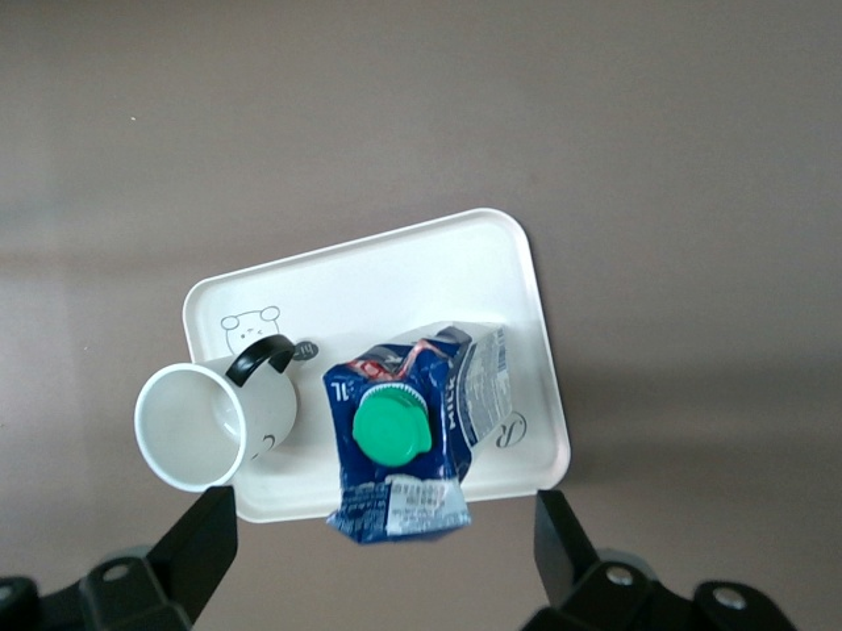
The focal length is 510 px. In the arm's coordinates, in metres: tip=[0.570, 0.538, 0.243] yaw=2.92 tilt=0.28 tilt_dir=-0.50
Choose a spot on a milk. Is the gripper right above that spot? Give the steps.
Milk: pixel (400, 435)
Spot straight below the gripper: (428, 458)
Offset right in the picture: about -0.010 m
Offset up in the picture: about 0.009 m
Picture right, in the arm's axes = (cos(yaw), sin(yaw)) = (cos(2.92), sin(2.92)) = (-0.976, 0.220)
Picture up, in the arm's axes = (-sin(yaw), cos(yaw)) = (-0.220, -0.976)
Move = offset right * picture right + offset up * picture up = -0.010 * (-0.976, 0.220) + 0.009 * (-0.220, -0.976) = (0.008, -0.011) m
New position = tip + move = (0.570, 0.538) + (0.008, -0.011) = (0.578, 0.527) m
Distance to move = sqrt(0.008^2 + (-0.011)^2) = 0.014 m
Lined up (within 0.02 m)? 0.014 < 0.02, so yes
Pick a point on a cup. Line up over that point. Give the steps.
Cup: pixel (204, 427)
Spot straight below the gripper: (428, 458)
Offset right in the picture: about -0.237 m
Offset up in the picture: about -0.042 m (measured parallel to the ground, though from here the point appears above the landing spot)
Picture right, in the arm's axes = (cos(yaw), sin(yaw)) = (cos(2.92), sin(2.92)) = (-0.976, 0.220)
Picture up, in the arm's axes = (-sin(yaw), cos(yaw)) = (-0.220, -0.976)
Move = offset right * picture right + offset up * picture up = -0.237 * (-0.976, 0.220) + (-0.042) * (-0.220, -0.976) = (0.241, -0.011) m
New position = tip + move = (0.570, 0.538) + (0.241, -0.011) = (0.811, 0.527) m
Distance to move = sqrt(0.241^2 + (-0.011)^2) = 0.241 m
Lined up to begin with (within 0.02 m)? 0.241 >= 0.02, so no
